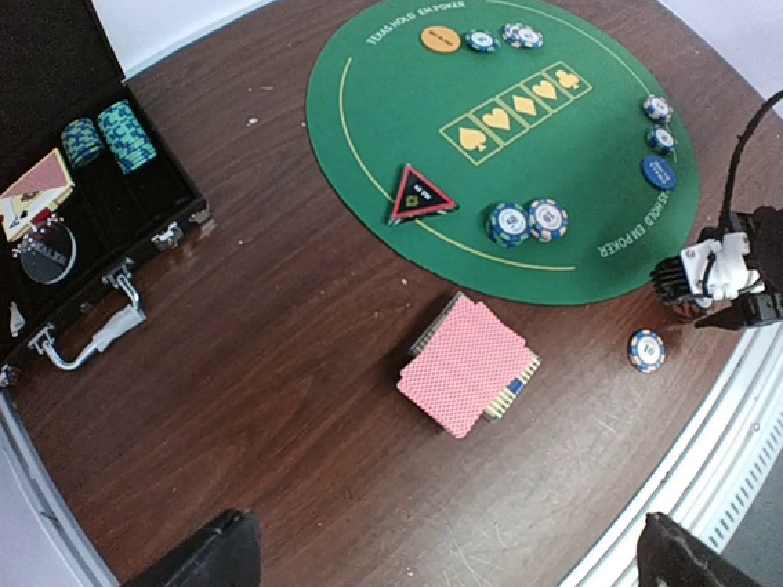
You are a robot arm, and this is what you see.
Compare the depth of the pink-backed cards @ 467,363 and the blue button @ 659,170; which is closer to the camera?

the pink-backed cards

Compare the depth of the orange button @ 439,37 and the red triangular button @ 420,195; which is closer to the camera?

the red triangular button

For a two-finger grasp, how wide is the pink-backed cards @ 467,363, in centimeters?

About 9.3 centimeters across.

